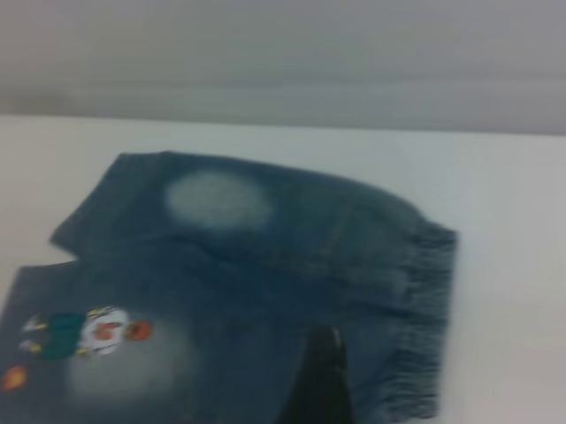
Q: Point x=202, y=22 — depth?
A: ~0.805 m
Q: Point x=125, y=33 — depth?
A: ~0.853 m
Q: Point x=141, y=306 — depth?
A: ~0.591 m
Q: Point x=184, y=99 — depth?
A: ~0.926 m
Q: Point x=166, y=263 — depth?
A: ~0.625 m
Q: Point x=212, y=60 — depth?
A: ~0.851 m
